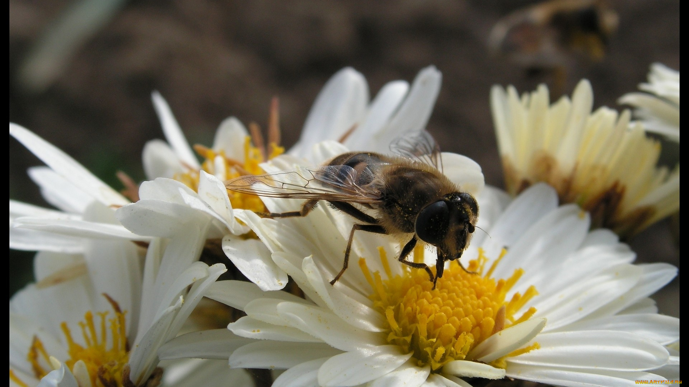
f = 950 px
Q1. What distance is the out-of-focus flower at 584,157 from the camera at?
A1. 6.7 centimetres

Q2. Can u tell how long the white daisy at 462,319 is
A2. 2.8 centimetres

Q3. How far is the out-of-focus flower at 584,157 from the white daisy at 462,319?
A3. 1.8 centimetres

